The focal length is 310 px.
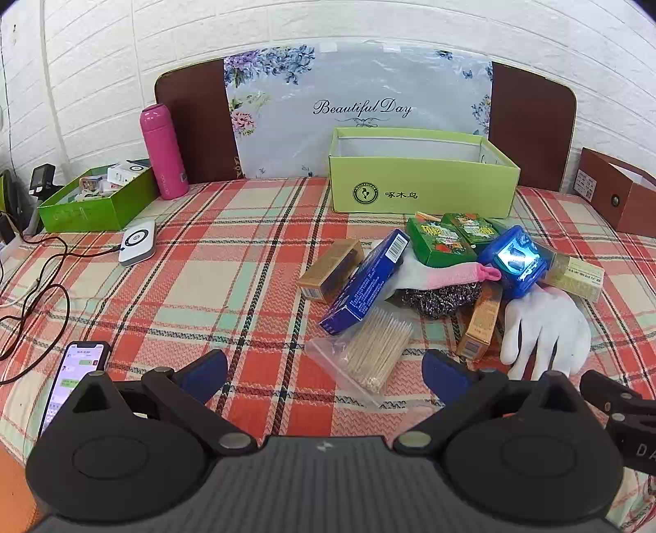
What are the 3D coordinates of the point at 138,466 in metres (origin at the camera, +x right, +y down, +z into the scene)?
(-0.038, 0.038, 0.045)

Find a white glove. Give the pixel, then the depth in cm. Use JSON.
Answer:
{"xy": [545, 328], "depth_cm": 21.5}

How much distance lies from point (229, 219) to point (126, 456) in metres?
0.434

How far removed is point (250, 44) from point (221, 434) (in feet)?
1.968

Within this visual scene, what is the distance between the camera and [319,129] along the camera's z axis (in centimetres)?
51.1

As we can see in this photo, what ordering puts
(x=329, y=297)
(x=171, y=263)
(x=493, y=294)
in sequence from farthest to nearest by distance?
(x=171, y=263)
(x=329, y=297)
(x=493, y=294)

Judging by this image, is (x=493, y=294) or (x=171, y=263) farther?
(x=171, y=263)

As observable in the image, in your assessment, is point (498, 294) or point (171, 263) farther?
point (171, 263)

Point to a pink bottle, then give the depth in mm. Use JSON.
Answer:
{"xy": [162, 152], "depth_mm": 493}

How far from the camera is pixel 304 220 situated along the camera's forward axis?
1.413 ft

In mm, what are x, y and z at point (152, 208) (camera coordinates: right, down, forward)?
(-331, -133, 515)

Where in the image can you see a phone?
(76, 381)

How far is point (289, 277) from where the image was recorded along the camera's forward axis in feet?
1.136

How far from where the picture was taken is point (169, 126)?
474mm

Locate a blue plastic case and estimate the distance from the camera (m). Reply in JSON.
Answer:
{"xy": [515, 260], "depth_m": 0.255}

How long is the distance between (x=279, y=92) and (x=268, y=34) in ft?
0.407

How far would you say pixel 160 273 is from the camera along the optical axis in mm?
361

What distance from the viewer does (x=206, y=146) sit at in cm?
54.6

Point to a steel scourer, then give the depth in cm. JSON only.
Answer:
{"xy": [441, 297], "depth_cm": 26.3}

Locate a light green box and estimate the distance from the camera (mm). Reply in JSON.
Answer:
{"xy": [422, 189], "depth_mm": 399}

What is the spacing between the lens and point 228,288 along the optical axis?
0.336 m

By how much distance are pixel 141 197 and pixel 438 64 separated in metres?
0.608

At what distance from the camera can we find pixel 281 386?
0.787ft
